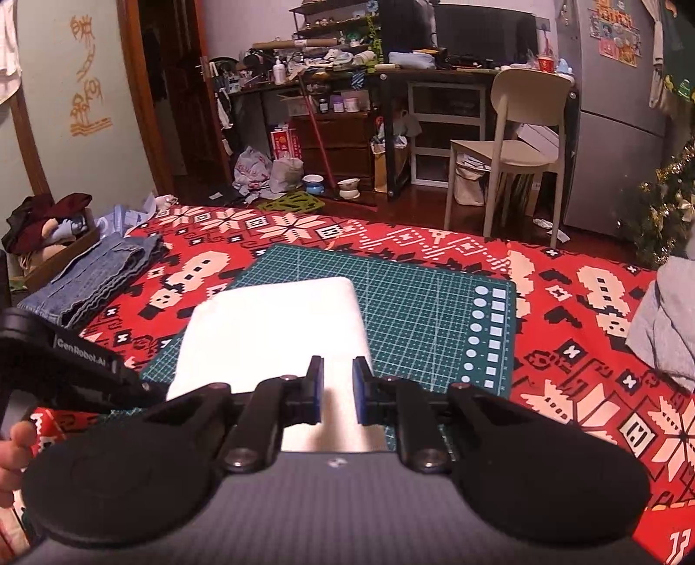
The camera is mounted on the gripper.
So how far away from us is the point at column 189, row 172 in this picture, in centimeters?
272.1 cm
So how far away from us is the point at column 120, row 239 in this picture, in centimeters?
45.8 cm
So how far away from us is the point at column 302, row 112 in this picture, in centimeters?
183.0 cm
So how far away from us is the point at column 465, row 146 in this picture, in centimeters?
107.1 cm
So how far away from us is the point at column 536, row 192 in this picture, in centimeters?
142.7 cm
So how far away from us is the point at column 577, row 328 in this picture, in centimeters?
24.5 cm
